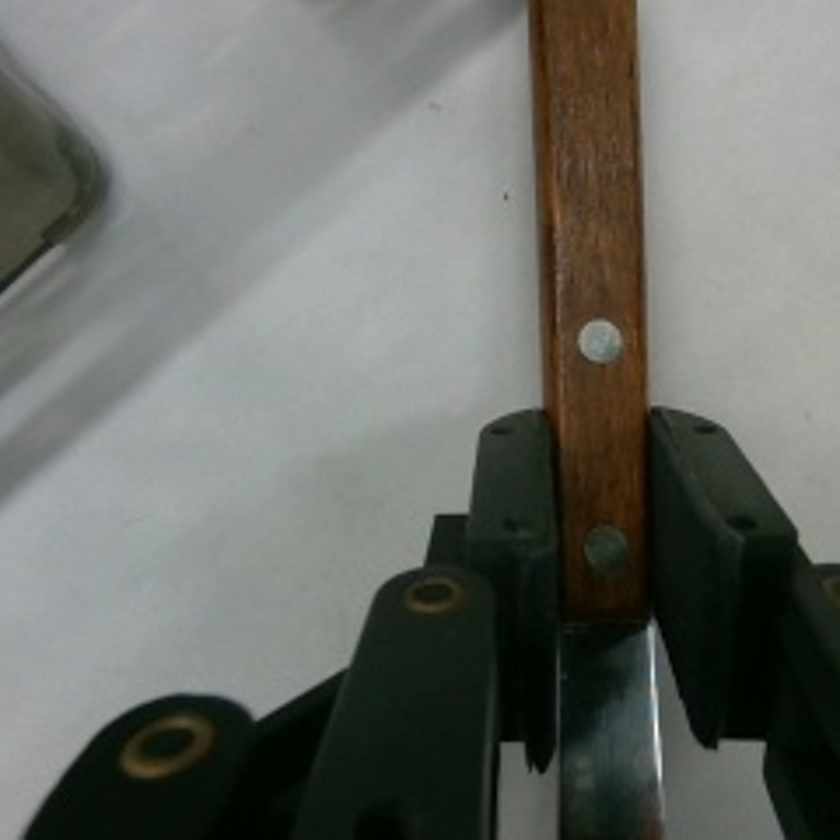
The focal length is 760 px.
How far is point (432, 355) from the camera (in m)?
0.115
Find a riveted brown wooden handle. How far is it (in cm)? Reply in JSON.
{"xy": [565, 54], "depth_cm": 9.1}
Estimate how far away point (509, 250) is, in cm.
11.7
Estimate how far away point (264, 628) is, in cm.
11.1
